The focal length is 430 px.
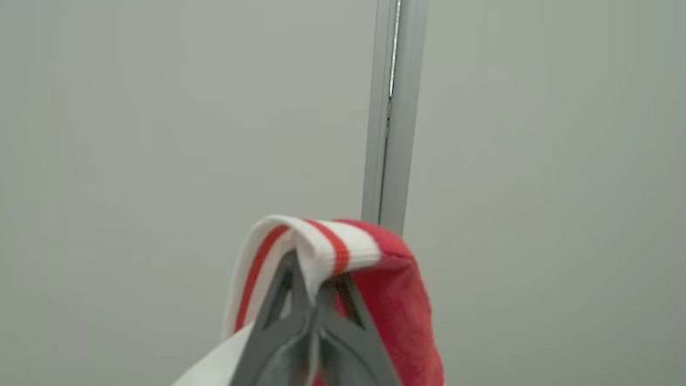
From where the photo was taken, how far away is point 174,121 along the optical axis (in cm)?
43.4

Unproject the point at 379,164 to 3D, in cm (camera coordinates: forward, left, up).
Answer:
(50.8, -4.3, 3.2)

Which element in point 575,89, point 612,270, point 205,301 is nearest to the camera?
point 205,301

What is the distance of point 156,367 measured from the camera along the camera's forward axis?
0.477 meters

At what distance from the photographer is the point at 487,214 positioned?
548 mm

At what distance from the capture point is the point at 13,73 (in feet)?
1.265

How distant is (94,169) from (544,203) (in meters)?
0.534

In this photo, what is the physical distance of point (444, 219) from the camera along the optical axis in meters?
0.536

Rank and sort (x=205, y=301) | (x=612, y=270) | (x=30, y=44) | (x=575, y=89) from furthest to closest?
1. (x=612, y=270)
2. (x=575, y=89)
3. (x=205, y=301)
4. (x=30, y=44)

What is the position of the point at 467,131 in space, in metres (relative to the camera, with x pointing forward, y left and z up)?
(0.523, -0.148, 0.072)

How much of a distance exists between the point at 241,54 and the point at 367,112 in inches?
5.84

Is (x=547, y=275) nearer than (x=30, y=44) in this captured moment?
No

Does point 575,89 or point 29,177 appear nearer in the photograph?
point 29,177

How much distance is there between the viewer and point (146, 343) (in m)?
0.466

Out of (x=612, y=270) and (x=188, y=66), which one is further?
(x=612, y=270)

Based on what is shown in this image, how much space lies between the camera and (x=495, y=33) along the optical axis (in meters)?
0.509

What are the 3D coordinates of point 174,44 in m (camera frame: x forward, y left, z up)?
(0.420, 0.164, 0.145)

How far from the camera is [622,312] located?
2.066ft

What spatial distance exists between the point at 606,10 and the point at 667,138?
19.9 centimetres

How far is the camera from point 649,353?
662 mm

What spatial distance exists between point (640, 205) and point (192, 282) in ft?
1.986

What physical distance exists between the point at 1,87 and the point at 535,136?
583 millimetres

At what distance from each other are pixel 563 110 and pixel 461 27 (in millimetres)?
173
